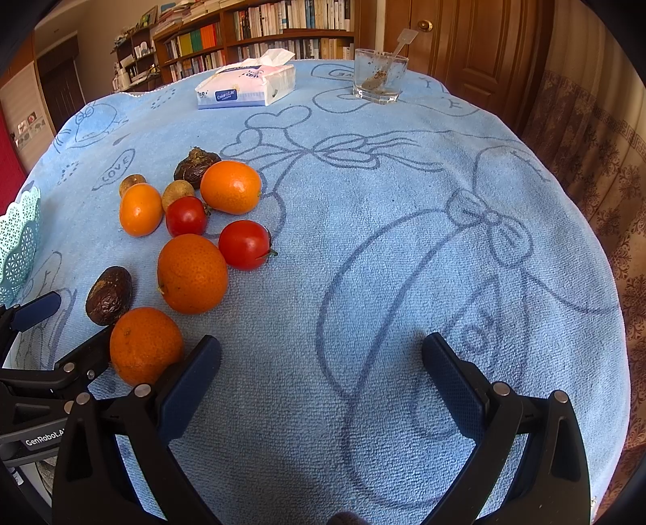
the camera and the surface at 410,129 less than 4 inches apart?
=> No
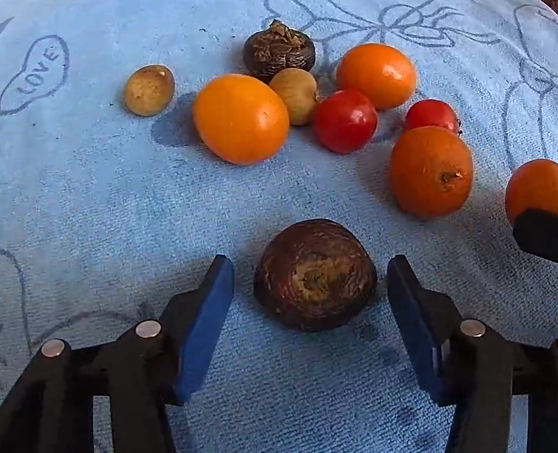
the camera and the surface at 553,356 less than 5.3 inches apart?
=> Yes
